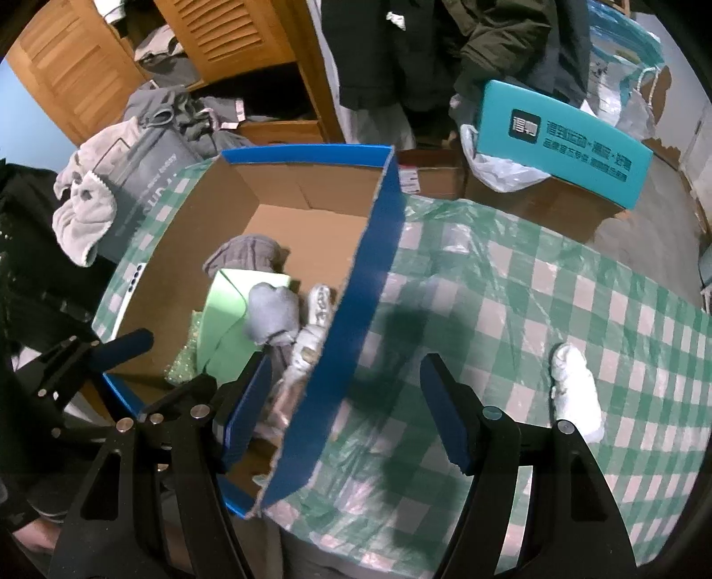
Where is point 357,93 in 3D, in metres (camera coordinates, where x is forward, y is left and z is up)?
(0.431, -0.024, 0.372)

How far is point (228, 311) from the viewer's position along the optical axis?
25.1 centimetres

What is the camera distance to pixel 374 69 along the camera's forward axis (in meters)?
0.39

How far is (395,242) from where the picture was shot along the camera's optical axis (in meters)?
0.29

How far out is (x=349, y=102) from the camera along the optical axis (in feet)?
1.49

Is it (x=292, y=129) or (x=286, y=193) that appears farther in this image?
(x=292, y=129)

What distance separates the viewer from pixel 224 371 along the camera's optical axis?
24.2 cm

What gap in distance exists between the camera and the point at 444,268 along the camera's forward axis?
0.852 ft

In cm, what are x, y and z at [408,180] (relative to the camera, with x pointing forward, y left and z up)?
(62.9, -15.6, 26.5)

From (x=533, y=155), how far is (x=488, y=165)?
0.282 feet

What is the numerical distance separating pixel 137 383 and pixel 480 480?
1.127 feet

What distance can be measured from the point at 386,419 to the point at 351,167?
0.24m

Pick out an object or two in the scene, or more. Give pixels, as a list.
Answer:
- teal box [565,143]

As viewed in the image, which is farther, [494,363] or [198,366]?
[198,366]

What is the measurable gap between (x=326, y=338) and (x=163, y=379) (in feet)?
0.88

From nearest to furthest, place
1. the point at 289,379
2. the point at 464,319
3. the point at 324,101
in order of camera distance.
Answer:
the point at 289,379 → the point at 464,319 → the point at 324,101

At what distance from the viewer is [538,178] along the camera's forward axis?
350 mm

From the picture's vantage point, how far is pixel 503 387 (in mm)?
218
